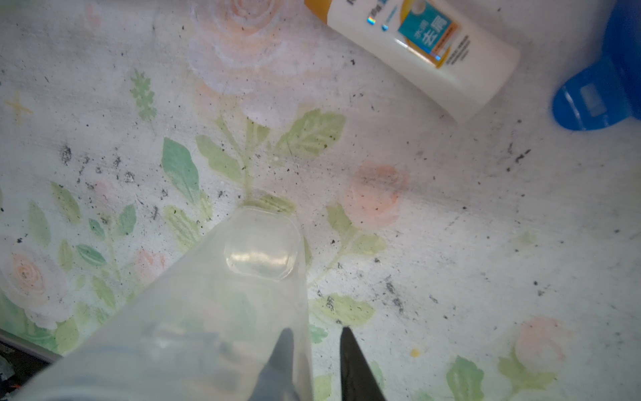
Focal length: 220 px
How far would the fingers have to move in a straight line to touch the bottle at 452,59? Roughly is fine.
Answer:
~6 inches
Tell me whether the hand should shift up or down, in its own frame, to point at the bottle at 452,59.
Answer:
up
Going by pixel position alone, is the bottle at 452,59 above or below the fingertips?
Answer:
above
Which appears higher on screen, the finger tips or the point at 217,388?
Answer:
the finger tips
